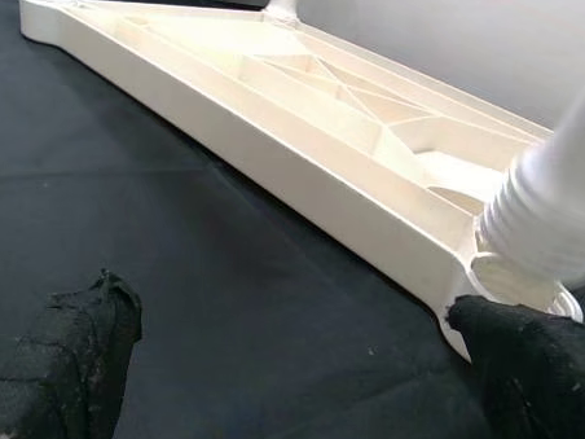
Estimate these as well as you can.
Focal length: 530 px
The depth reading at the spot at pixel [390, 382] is 242 mm.
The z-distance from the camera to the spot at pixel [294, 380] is 228 mm.
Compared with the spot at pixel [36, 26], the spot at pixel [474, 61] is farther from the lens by 228 mm.
